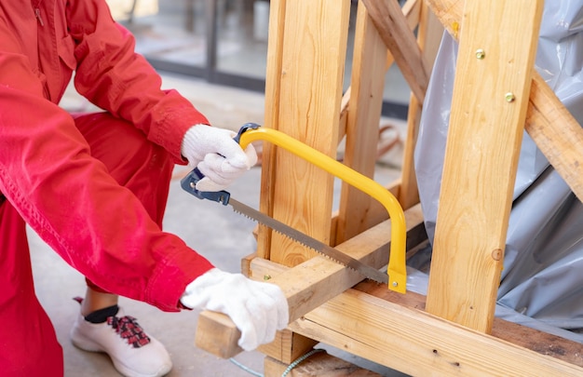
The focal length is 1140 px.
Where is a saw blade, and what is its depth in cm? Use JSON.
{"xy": [309, 242], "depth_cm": 176.3}
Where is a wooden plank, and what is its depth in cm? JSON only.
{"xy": [306, 282], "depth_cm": 165.2}
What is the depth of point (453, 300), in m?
1.69
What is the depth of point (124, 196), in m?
1.52
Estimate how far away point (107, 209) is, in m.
1.51
